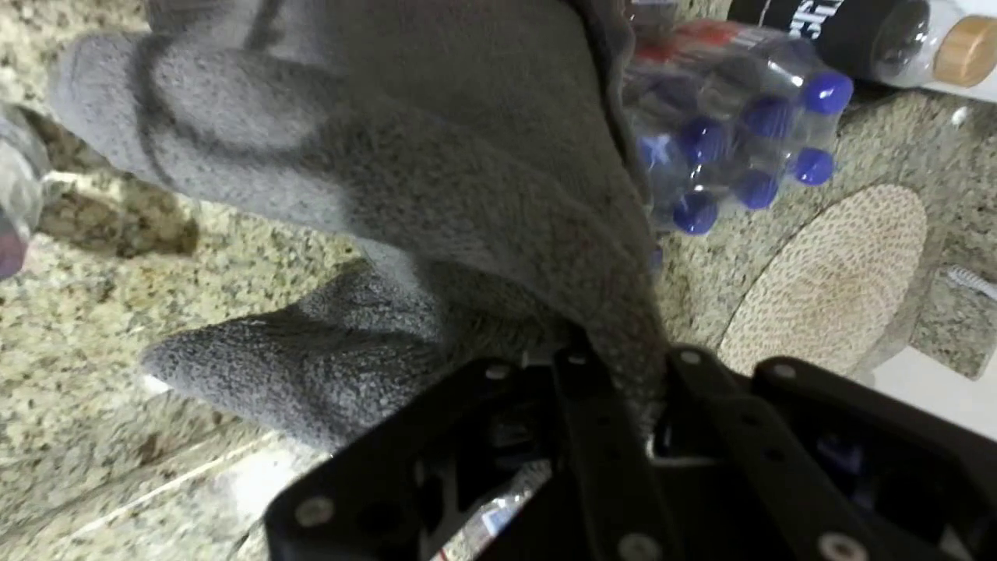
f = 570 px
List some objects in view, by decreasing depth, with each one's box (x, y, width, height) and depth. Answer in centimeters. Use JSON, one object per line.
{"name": "white cable", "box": [947, 266, 50, 36], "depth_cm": 83.2}
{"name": "round woven placemat", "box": [718, 185, 209, 190], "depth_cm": 73.1}
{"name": "clear plastic container", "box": [623, 20, 231, 214], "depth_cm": 46.0}
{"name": "clear plastic container", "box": [0, 104, 51, 176], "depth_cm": 34.5}

